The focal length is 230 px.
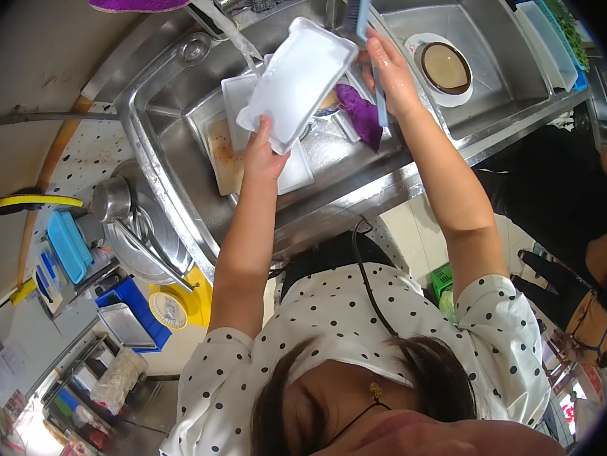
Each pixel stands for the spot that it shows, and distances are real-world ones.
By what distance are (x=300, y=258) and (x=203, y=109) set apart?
1.687ft

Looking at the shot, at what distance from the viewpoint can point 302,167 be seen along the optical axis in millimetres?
601

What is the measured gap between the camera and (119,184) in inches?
20.53

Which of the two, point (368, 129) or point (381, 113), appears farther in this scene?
point (368, 129)

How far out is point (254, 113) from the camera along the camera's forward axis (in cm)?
36.1

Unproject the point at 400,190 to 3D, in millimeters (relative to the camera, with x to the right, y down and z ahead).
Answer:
(190, -74, 428)

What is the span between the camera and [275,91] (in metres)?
0.331

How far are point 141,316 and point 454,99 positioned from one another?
69.06 inches

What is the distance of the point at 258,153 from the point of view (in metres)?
0.364

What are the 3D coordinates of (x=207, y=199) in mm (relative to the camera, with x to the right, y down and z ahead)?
(-251, -76, 578)

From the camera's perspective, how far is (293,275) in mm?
462

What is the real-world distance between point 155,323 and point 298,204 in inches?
46.62

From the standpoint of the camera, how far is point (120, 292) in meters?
0.971

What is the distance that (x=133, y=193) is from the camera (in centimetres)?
58.2

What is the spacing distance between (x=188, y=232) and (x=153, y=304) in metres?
0.750

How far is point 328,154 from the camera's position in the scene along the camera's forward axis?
608 millimetres

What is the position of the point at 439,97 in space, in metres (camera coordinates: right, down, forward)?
(0.393, -0.372, 0.507)

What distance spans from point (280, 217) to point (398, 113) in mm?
512

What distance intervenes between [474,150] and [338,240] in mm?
369
